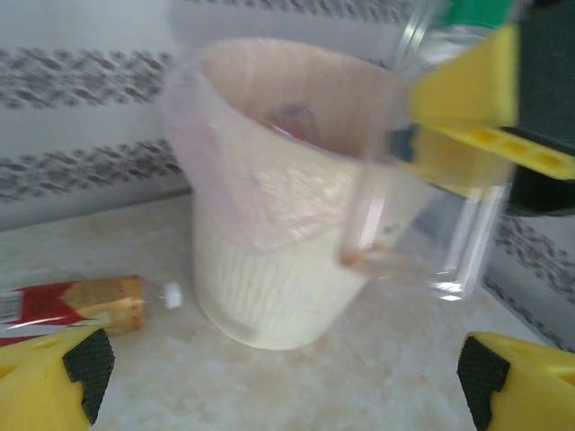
Question: Should the TCP slide left or right to align with the thin pink liner at pixel (207, 144)?
Answer: Left.

Question: Where does the bin at pixel (269, 269) sit laterally compared with the fingertips?
Answer: Left by 13 mm.

Question: How far must the jaws travel forward to reach the level of the thin pink liner at pixel (207, 144)?
Answer: 176 mm.

Question: how far ahead of the gripper tips is the bin at pixel (269, 269) along its axis
Answer: 205 mm.

Question: What up/down adjustment of the end effector, in its own frame, centers it on the thin pink liner at pixel (207, 144)?
Answer: Up by 10 mm.

